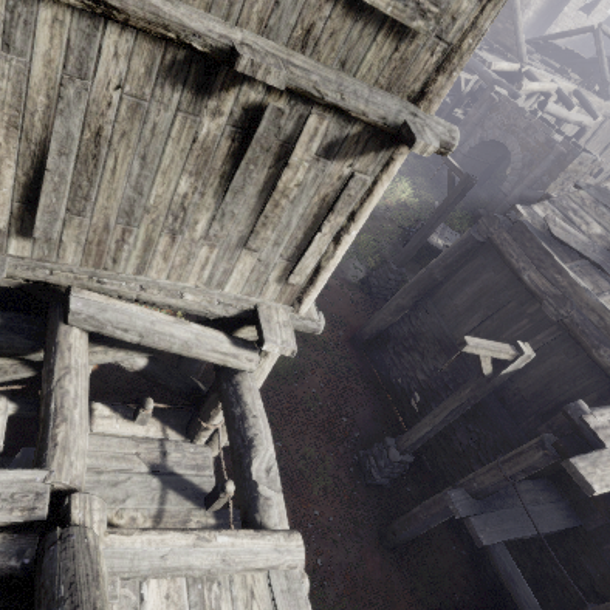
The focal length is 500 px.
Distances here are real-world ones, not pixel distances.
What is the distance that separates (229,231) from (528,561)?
9.65 meters

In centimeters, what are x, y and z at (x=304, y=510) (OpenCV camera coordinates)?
(-10, 421, 1050)

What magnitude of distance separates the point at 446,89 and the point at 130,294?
12.8 feet

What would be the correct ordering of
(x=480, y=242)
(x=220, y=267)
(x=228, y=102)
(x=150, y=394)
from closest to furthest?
(x=228, y=102) < (x=220, y=267) < (x=150, y=394) < (x=480, y=242)

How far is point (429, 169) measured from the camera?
1076 inches

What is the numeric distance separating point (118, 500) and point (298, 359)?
6888mm

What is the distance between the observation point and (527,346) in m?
9.47

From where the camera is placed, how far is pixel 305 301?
6.45 meters

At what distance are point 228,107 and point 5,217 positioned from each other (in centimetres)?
234

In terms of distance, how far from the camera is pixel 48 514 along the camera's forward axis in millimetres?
3744

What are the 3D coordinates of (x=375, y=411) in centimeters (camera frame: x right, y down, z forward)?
(173, 276, 1355)

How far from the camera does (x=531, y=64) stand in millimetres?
30495

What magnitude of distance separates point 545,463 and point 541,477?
7.67ft

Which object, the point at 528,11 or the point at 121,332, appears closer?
the point at 121,332

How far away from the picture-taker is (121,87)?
3889 millimetres

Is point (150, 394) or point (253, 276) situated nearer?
point (253, 276)

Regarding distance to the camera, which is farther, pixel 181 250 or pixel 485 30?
pixel 181 250

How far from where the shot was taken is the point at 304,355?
13.6m

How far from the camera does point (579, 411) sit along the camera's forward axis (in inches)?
318

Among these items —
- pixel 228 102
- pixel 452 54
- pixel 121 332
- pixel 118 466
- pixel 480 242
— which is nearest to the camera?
pixel 228 102

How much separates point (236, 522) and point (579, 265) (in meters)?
8.50

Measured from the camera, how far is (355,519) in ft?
36.1

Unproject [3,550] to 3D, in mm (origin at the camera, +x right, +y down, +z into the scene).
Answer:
(-2040, 1656, 3149)
